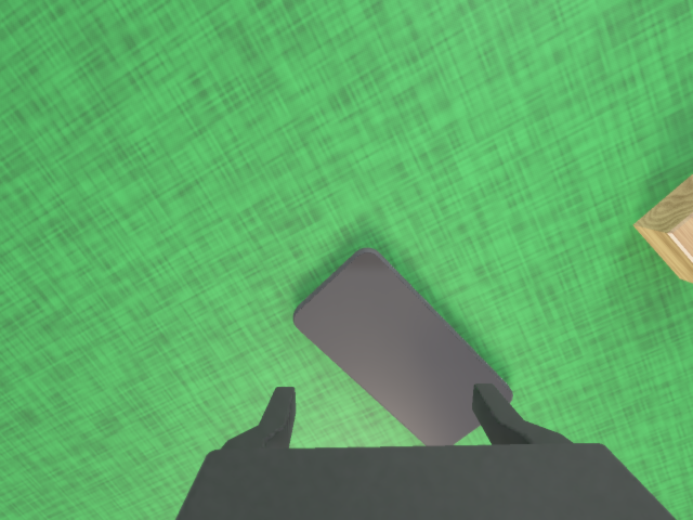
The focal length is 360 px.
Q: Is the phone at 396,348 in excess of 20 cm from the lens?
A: Yes
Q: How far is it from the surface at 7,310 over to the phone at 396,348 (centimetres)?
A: I get 27.3 cm.
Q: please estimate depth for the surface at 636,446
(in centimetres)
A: It's 27.1 cm away.
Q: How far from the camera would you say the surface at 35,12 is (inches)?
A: I'd estimate 7.8 in.
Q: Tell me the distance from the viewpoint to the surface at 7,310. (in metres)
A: It's 0.250 m away.
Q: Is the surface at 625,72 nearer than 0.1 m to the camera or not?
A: No
